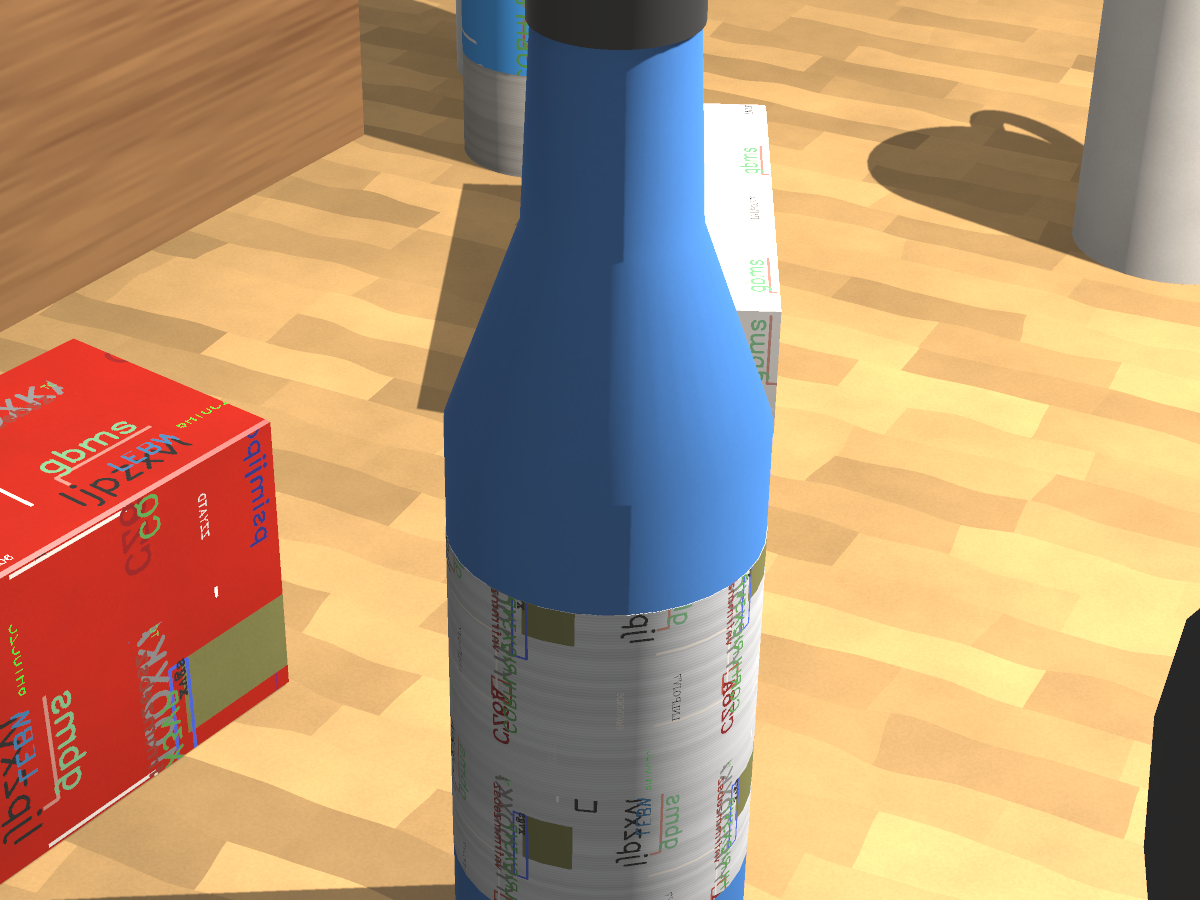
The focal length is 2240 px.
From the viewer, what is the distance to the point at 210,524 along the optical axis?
519 millimetres

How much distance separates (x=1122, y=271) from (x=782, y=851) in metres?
0.33

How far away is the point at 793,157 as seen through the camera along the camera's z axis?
850 mm

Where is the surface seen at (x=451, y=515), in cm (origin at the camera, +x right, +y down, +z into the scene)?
(-2.7, 1.2, 40.7)

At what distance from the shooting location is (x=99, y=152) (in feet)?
2.42

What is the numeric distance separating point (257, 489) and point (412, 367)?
0.18 metres

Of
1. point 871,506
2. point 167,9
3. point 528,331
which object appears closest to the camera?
point 528,331

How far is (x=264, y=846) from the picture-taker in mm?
513

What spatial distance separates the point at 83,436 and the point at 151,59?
0.26 m

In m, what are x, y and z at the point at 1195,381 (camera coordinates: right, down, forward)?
(0.187, -0.022, 0.705)

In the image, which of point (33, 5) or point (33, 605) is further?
point (33, 5)

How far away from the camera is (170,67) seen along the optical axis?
2.478 ft

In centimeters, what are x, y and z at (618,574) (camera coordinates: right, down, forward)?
(0.3, 2.2, 39.0)

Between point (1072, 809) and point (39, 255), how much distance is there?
0.38m

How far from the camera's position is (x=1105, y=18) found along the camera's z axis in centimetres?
74.8

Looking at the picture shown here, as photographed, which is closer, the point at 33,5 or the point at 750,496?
the point at 750,496

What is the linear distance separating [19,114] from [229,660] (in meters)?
0.24

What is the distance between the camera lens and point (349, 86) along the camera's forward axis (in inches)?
33.27

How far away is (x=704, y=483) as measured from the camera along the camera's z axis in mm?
387

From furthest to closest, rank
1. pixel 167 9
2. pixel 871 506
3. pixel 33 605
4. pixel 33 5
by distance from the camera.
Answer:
pixel 167 9, pixel 33 5, pixel 871 506, pixel 33 605

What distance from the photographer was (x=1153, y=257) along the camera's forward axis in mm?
761

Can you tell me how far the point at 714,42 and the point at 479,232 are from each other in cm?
20.9

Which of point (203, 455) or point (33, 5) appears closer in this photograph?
point (203, 455)
